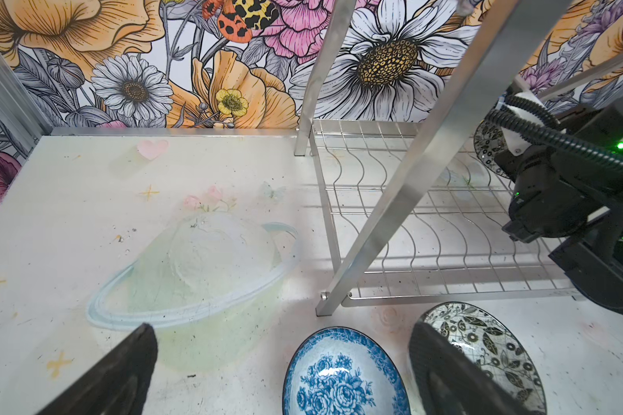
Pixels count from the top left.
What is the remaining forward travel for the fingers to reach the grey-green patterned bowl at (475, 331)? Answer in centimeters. 13.5 centimetres
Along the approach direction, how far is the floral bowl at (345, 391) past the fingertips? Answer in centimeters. 10.0 centimetres
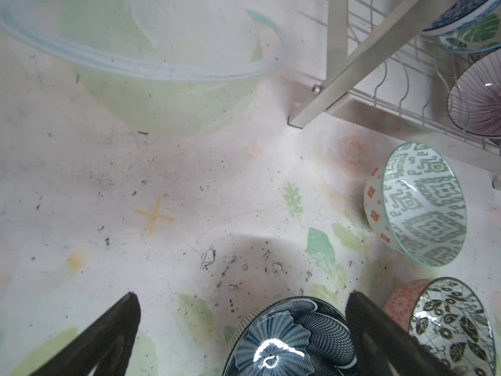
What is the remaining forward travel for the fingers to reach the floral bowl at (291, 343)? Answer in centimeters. 4.9 centimetres
